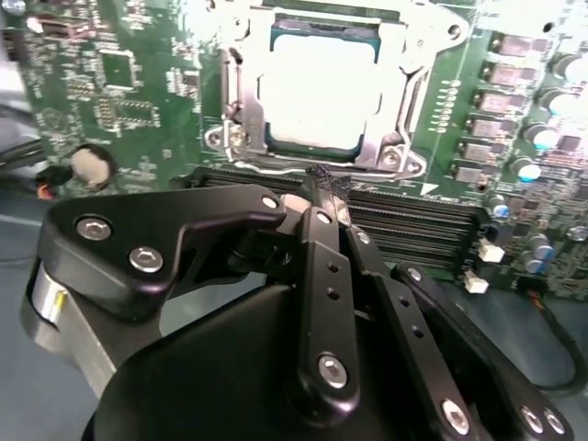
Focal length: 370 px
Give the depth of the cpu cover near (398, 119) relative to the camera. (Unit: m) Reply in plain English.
Relative to the camera, the cpu cover near (398, 119) sits at a depth of 0.151 meters.
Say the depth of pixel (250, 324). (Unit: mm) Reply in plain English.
Pixel (250, 324) has a depth from the camera of 74 millimeters.
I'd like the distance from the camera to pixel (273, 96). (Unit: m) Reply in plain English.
Pixel (273, 96) sits 0.151 meters from the camera.
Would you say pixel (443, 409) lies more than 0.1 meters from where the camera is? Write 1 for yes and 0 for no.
0
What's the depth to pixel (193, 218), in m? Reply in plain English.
Pixel (193, 218) sits 0.089 meters from the camera.
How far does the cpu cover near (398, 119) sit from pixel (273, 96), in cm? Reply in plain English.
The straight-line distance between pixel (273, 96) and the cpu cover near (398, 119) is 5.3 centimeters.
